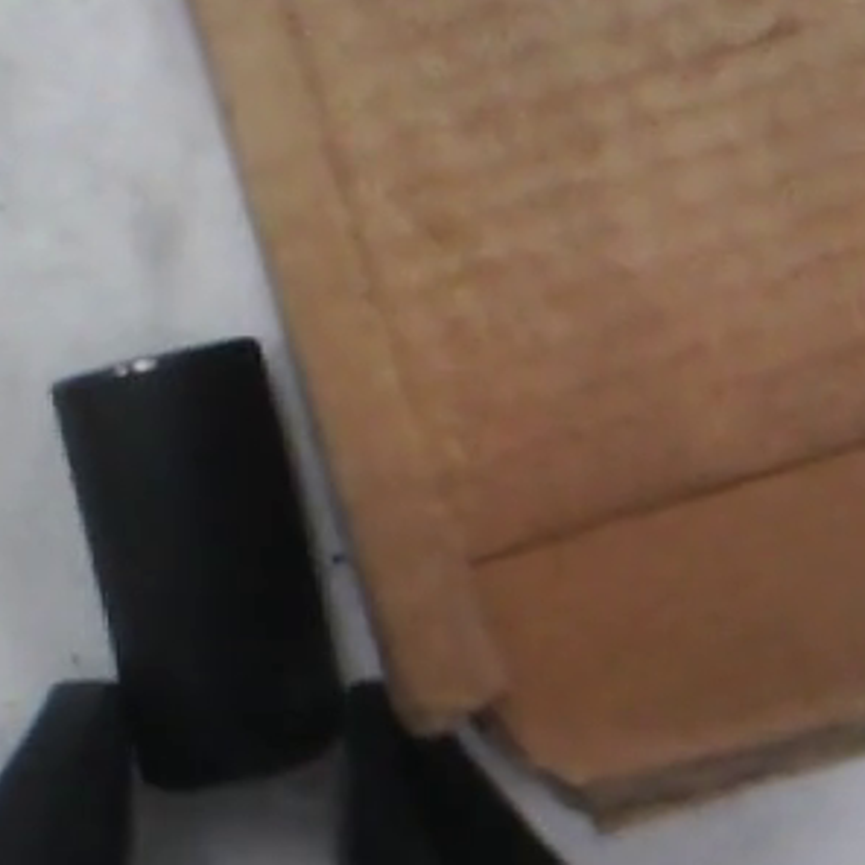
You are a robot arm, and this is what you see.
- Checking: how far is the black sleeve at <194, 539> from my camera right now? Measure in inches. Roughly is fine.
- The camera is separated from the black sleeve at <194, 539> by 4 in.
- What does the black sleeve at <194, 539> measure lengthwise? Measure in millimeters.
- The object referred to as the black sleeve at <194, 539> is roughly 35 mm long.
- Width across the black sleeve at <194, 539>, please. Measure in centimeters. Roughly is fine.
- To grasp the black sleeve at <194, 539>, the gripper must open about 2 cm.
